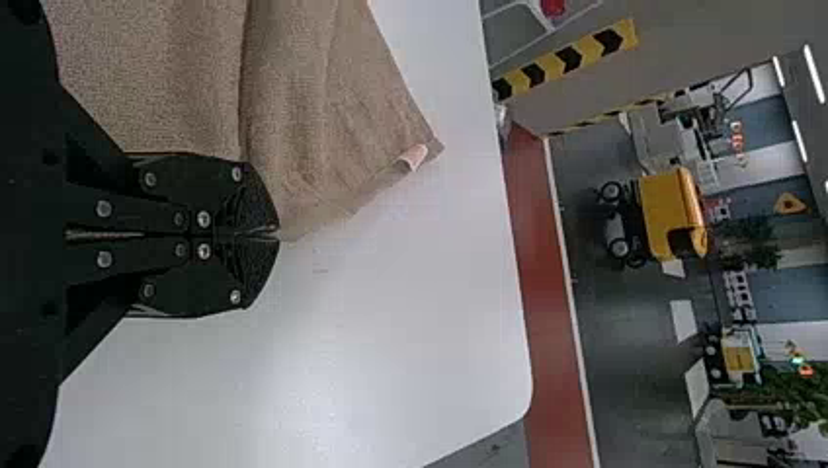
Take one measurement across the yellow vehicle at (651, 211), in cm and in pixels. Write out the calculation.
Physical span ≈ 72.2 cm
Edge pixels: (645, 177), (661, 259)
Span in the image = sqrt((661 - 645)^2 + (259 - 177)^2) = 84 px
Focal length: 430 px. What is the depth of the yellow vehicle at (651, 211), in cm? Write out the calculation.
Distance from the camera = focal length * physical span / span in the image = 430 * 72.2 / 84 = 369.6 cm
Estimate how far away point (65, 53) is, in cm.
18.0
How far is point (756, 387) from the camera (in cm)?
682.0
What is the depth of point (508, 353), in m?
0.42
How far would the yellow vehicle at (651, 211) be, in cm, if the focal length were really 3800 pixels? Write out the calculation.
Distance from the camera = focal length * physical span / span in the image = 3800 * 72.2 / 84 = 3266.2 cm
